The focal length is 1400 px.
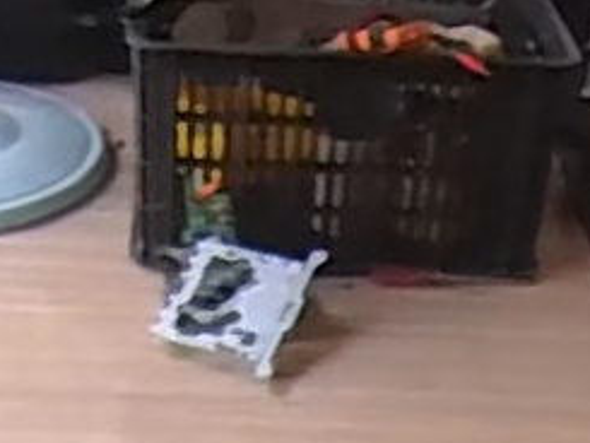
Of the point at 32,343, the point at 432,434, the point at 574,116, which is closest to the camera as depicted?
the point at 432,434

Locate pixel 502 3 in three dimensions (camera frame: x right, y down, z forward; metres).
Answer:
(0.272, -0.286, 1.847)

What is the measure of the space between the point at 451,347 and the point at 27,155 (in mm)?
640

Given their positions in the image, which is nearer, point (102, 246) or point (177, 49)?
point (177, 49)

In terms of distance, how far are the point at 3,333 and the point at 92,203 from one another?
27.9 cm

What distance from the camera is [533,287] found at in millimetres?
1681

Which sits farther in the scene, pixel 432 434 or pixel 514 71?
pixel 514 71

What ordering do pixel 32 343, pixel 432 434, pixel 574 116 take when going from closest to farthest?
pixel 432 434 → pixel 32 343 → pixel 574 116

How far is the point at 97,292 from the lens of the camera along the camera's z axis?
1604 millimetres

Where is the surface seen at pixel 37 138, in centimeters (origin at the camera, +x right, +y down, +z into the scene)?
(-34.1, -11.0, 188.0)

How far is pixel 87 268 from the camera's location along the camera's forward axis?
64.92 inches

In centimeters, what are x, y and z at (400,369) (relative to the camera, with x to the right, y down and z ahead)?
(11.4, 16.0, 150.9)

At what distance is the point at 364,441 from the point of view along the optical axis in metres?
1.37

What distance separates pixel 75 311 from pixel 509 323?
49.3 cm

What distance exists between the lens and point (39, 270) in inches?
65.09

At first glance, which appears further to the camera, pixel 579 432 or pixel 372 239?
pixel 372 239

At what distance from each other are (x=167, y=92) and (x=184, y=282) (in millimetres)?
211

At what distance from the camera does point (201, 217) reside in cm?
161.3

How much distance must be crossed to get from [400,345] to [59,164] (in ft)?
1.83

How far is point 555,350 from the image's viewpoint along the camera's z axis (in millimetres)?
1557

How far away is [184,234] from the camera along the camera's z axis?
1.61 meters

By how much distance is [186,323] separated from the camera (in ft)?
4.97

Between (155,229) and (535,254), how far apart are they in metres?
0.45
